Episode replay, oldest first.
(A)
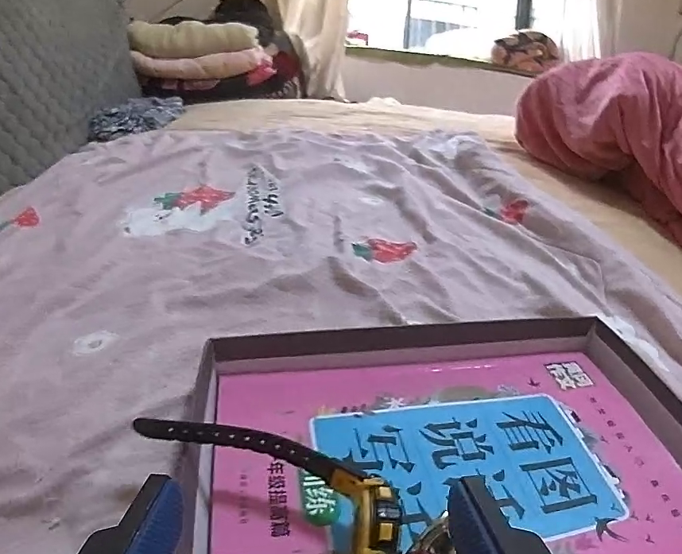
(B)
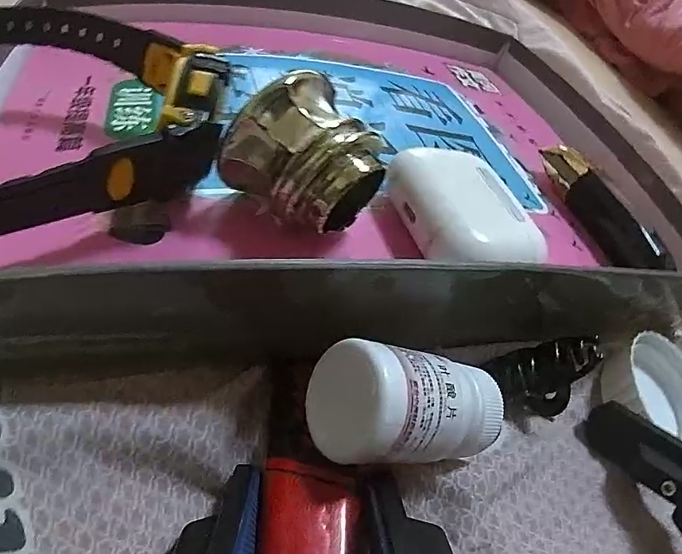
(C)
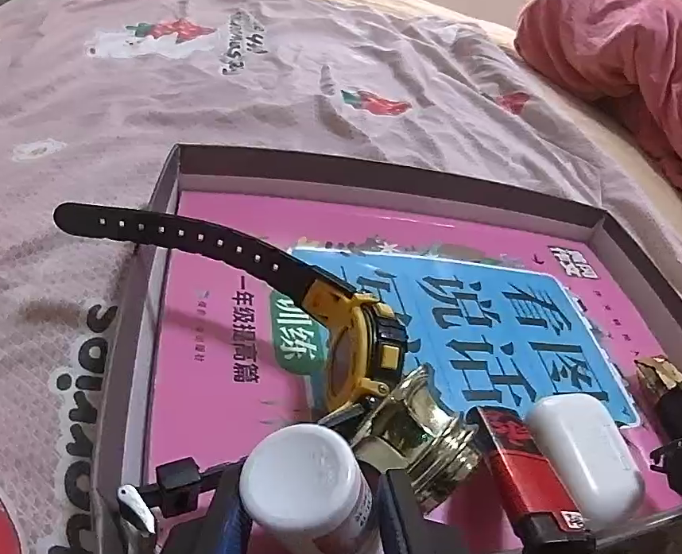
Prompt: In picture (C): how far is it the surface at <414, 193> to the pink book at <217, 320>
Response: Approximately 6.1 inches.

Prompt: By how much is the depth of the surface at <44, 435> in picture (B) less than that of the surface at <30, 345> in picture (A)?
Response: 9.7 inches.

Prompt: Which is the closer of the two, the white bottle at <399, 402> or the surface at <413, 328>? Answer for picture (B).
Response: The white bottle at <399, 402>.

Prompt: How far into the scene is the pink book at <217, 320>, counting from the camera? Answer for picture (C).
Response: Approximately 7.7 inches.

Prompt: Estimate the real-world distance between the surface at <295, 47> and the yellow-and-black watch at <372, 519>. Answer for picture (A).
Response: Approximately 100.3 inches.

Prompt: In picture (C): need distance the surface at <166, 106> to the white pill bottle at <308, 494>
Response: Approximately 13.4 inches.

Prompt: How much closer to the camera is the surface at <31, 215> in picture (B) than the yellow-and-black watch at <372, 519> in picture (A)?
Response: 3.0 inches.

